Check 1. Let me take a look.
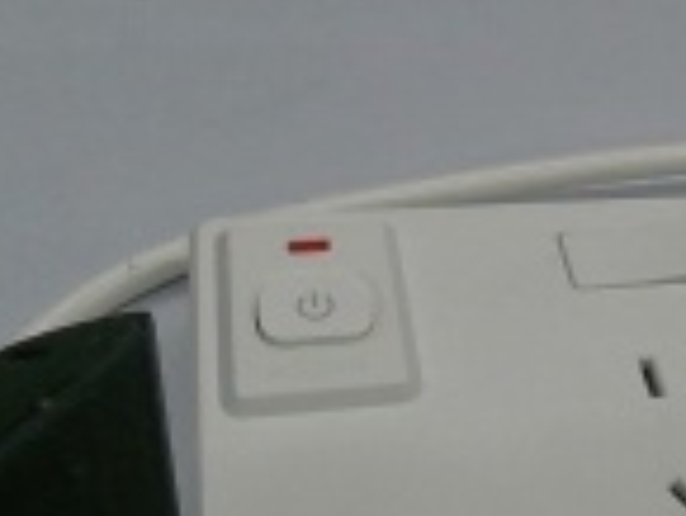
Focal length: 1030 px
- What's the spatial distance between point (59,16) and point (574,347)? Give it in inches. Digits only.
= 6.3
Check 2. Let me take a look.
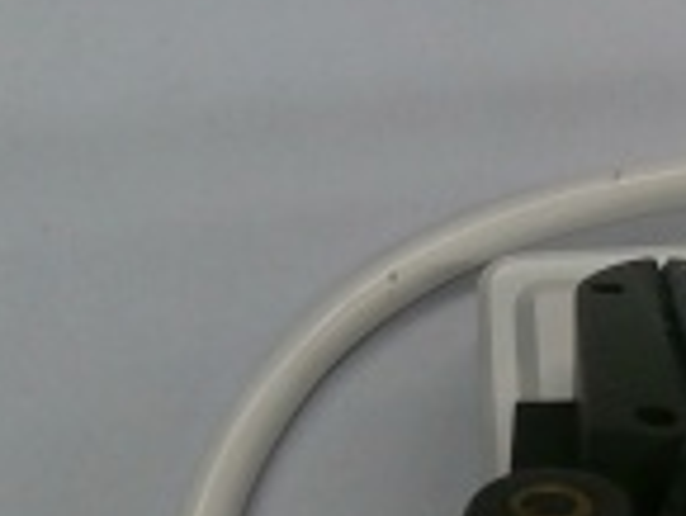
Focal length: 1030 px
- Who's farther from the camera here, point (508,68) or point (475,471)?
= point (508,68)
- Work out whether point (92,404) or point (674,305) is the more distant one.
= point (92,404)
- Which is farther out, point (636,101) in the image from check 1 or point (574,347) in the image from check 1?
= point (636,101) in the image from check 1
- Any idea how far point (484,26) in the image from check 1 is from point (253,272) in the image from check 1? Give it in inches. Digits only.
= 4.8
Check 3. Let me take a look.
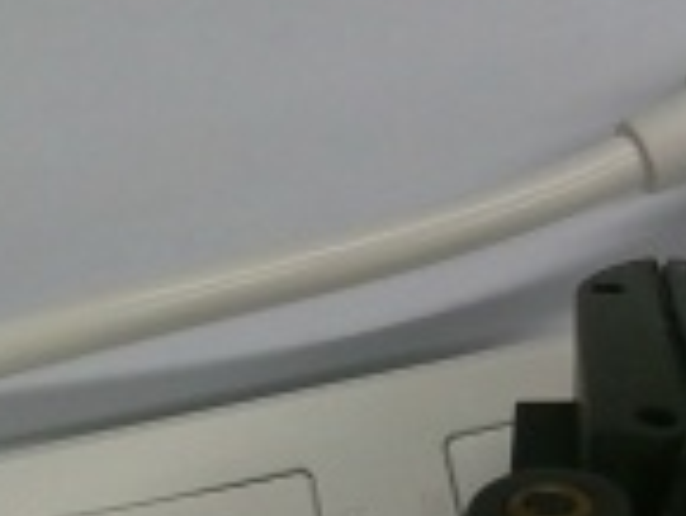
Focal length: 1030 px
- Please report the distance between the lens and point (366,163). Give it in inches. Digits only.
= 6.2
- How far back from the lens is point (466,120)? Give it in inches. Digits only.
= 6.3
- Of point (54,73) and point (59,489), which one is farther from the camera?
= point (54,73)
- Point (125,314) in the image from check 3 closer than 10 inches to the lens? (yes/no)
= yes
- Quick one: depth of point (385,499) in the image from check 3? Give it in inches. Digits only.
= 4.4
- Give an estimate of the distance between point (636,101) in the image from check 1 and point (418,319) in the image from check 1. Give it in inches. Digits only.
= 4.3
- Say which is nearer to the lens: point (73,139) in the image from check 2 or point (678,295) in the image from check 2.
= point (678,295) in the image from check 2
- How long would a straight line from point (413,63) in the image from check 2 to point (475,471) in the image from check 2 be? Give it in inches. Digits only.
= 2.5
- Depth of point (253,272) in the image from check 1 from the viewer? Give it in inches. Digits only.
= 7.0
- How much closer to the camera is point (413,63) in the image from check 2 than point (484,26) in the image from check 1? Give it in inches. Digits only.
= 4.2
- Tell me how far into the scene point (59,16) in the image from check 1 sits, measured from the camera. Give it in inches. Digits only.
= 10.5
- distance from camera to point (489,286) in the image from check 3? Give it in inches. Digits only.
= 5.8
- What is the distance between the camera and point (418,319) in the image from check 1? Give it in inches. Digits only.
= 6.8
